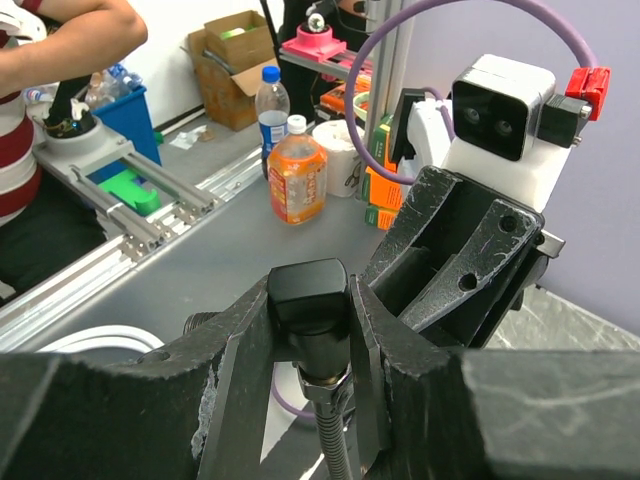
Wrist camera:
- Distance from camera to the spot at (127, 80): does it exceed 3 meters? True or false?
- False
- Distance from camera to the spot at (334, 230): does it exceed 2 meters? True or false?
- False
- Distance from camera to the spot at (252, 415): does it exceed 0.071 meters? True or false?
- True
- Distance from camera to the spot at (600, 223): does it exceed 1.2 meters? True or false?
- False
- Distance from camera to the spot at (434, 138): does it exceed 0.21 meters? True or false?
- True
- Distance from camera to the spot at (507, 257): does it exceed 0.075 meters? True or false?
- True
